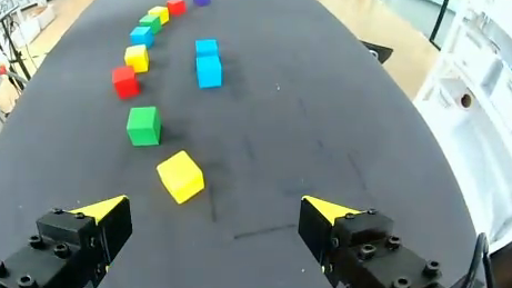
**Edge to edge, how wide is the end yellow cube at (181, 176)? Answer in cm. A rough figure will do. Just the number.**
3

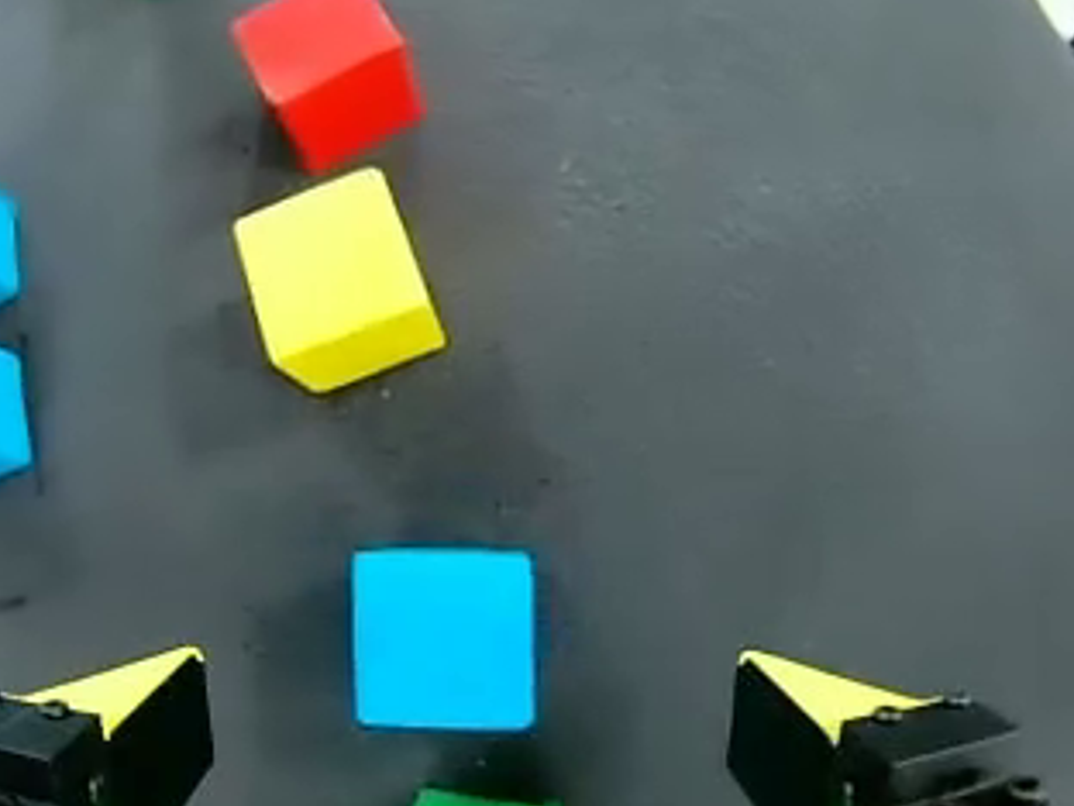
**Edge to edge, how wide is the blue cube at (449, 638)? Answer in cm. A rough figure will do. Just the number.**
3

